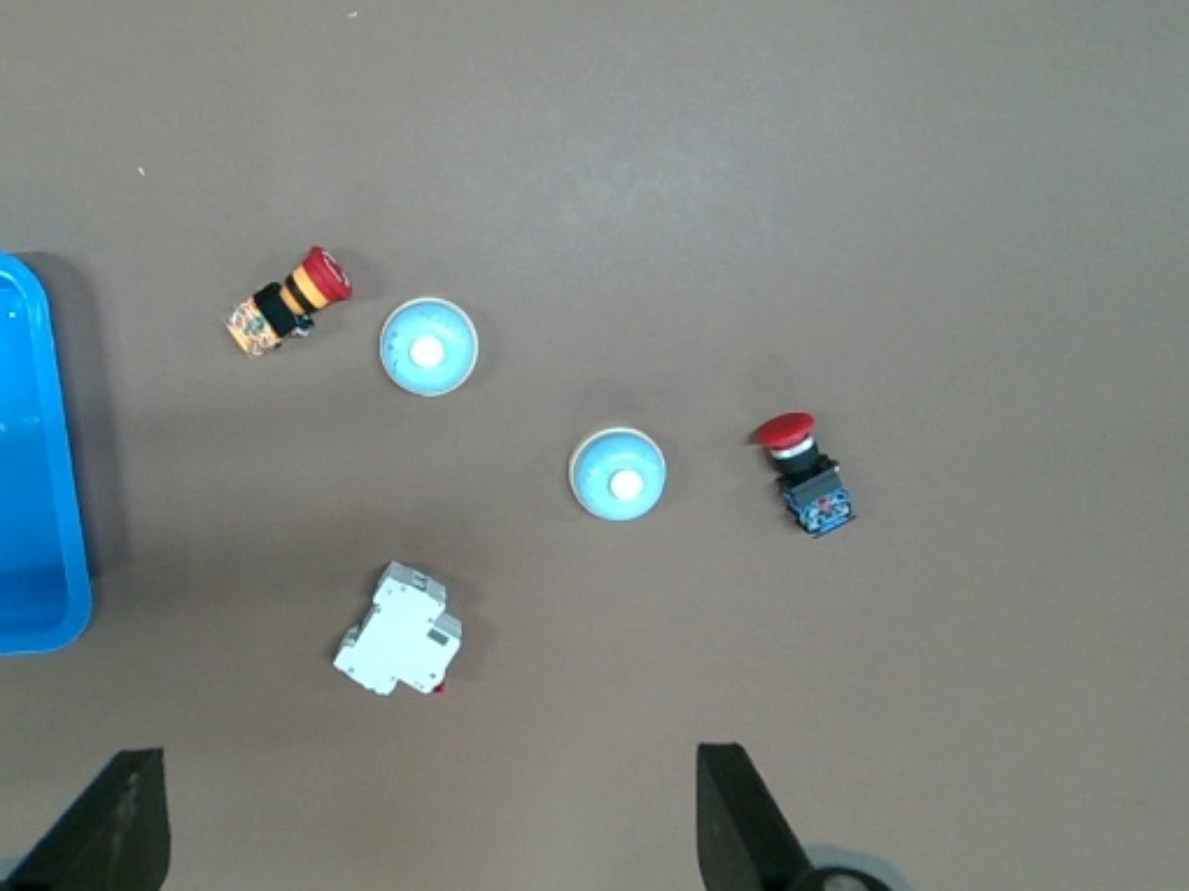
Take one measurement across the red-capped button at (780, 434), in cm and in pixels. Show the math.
Actual size ~ 3.7 cm
Edges: (761, 444), (813, 418)
Size in the image = sqrt((813 - 761)**2 + (444 - 418)**2) = 58 px
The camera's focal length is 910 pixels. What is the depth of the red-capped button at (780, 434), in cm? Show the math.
Distance = focal length * actual size / size in the image = 910 * 3.7 / 58 = 58.1 cm
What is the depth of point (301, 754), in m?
0.650
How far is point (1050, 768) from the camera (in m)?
0.660
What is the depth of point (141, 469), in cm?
61.1
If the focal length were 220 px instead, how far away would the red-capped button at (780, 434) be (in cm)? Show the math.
Distance = focal length * actual size / size in the image = 220 * 3.7 / 58 = 14.0 cm
